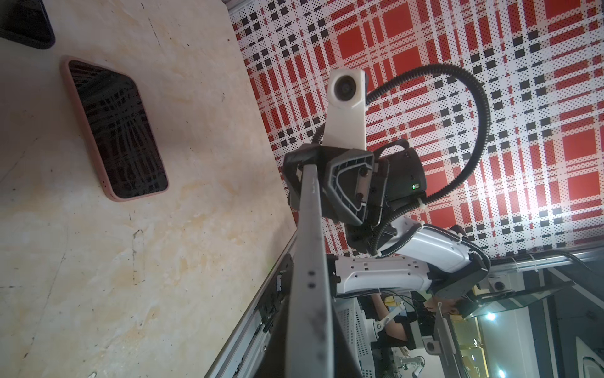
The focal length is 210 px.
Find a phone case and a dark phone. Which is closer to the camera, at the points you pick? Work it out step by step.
Phone case: at (72, 91), depth ≈ 22.0 cm
Dark phone: at (122, 147), depth ≈ 25.1 cm
Compare the depths: 22.0 < 25.1
Closer: phone case
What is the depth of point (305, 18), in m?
0.67
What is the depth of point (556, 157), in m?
0.61
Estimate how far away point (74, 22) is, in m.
0.24
